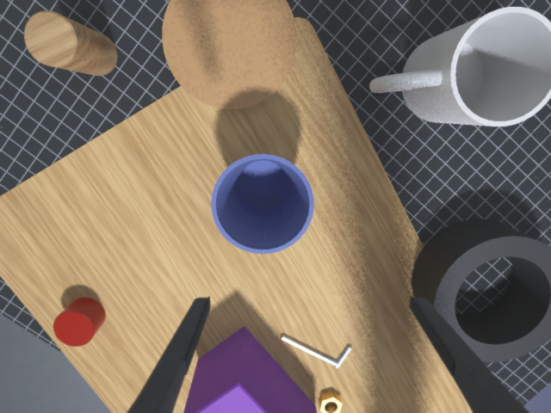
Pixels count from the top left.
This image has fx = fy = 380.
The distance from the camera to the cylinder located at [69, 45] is 9.1 inches.
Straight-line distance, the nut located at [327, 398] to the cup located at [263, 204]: 7.8 inches.
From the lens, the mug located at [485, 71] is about 11.8 inches away.
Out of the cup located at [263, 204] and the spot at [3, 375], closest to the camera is the cup located at [263, 204].
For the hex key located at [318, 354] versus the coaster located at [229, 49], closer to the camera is the coaster.
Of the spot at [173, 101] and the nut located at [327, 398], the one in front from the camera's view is the spot at [173, 101].
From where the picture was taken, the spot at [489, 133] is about 12.6 inches away.
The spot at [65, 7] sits 11.3 inches from the camera.
